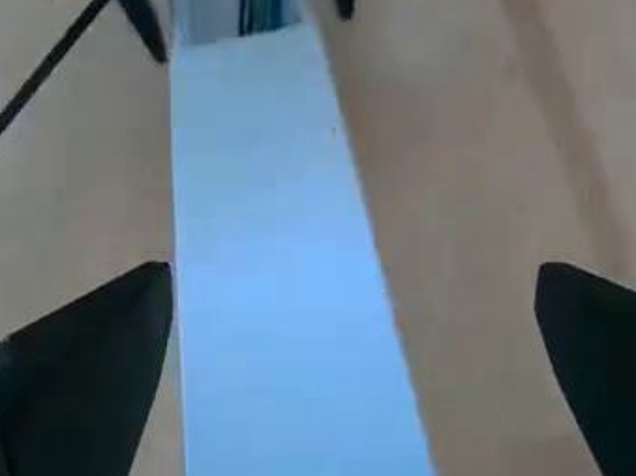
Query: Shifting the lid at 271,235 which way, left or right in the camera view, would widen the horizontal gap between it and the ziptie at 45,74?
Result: Right
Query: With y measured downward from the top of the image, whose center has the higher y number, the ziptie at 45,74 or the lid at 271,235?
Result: The lid
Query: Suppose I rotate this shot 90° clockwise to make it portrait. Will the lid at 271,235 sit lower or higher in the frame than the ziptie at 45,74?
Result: Lower
